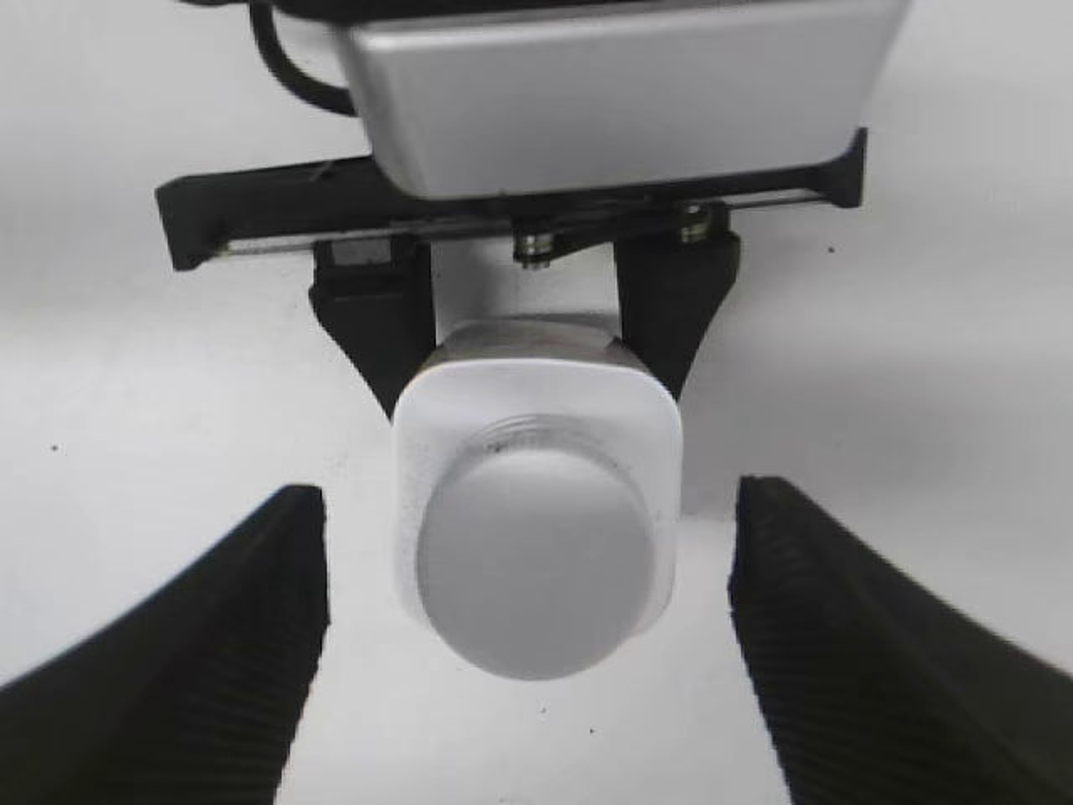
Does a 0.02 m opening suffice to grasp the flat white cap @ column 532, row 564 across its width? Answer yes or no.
no
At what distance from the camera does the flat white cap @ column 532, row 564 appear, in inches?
5 in
